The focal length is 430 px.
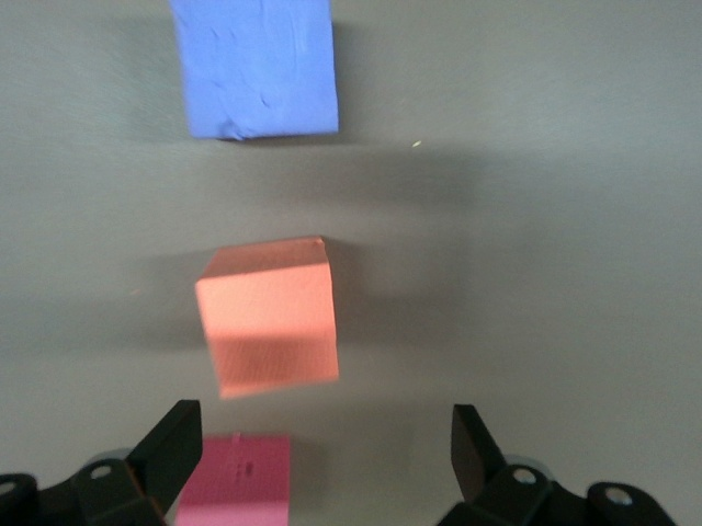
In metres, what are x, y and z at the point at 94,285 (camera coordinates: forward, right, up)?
(0.240, -0.148, -0.010)

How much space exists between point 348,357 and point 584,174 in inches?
7.42

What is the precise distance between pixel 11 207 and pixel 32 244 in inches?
0.84

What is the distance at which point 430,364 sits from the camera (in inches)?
11.29

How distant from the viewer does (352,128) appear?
236 mm

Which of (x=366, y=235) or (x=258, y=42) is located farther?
(x=366, y=235)

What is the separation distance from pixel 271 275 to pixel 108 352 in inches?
5.39

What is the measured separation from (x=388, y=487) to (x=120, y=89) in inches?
12.11

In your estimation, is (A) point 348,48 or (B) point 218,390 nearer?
(A) point 348,48

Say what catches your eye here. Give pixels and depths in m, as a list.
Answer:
- purple-blue cube (263, 67): 0.172 m
- orange block (268, 318): 0.191 m
- red-pink cube (233, 479): 0.250 m

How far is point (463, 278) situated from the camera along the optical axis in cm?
27.2

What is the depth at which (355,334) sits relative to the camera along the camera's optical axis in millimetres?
273

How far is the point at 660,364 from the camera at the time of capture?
1.037 feet

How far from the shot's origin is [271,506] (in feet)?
0.771

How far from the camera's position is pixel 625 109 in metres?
0.256

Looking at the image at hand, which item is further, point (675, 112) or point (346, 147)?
point (675, 112)

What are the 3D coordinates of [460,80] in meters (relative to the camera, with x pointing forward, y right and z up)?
(0.237, 0.059, 0.105)

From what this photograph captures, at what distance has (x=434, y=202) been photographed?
10.05 inches
